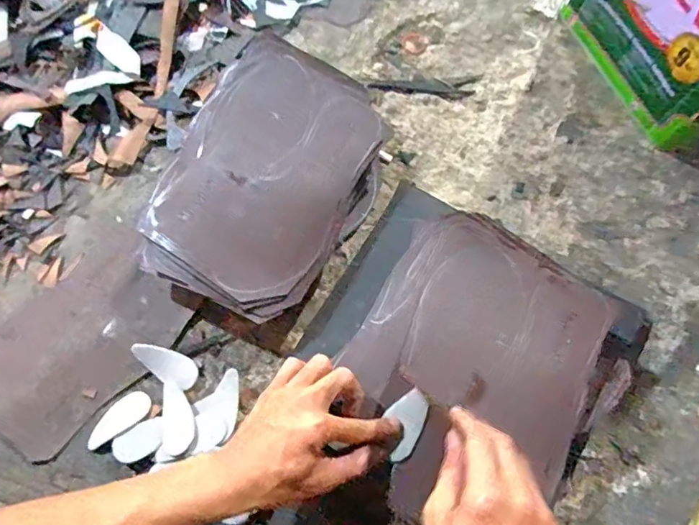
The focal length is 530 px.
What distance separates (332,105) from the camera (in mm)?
568

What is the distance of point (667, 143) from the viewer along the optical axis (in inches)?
24.48

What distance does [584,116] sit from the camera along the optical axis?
0.641 metres

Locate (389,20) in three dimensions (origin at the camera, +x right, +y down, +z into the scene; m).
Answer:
(0.049, -0.305, 0.669)

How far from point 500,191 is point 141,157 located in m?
0.435

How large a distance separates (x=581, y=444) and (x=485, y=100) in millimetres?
402

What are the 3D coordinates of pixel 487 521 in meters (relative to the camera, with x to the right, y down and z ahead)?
(0.085, 0.160, 0.329)

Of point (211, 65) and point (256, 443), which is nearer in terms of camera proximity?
point (256, 443)

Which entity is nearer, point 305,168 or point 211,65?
point 305,168

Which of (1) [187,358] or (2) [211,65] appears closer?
(1) [187,358]

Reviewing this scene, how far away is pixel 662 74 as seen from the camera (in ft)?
1.881

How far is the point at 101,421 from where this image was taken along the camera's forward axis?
51.7 centimetres

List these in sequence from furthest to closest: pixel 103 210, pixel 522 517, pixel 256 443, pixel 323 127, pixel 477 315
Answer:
pixel 103 210, pixel 323 127, pixel 477 315, pixel 256 443, pixel 522 517

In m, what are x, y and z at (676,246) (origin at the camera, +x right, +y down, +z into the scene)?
(0.362, -0.018, 0.594)

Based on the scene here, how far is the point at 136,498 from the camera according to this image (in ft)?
1.187

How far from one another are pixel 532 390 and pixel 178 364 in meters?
0.342

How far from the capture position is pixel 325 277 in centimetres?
57.7

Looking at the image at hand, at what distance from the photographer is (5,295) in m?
0.599

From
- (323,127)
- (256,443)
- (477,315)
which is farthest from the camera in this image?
(323,127)

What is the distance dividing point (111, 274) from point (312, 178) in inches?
9.72

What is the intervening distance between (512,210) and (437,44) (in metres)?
0.236

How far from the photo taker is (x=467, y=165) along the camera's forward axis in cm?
63.5

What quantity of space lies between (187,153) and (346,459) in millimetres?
351
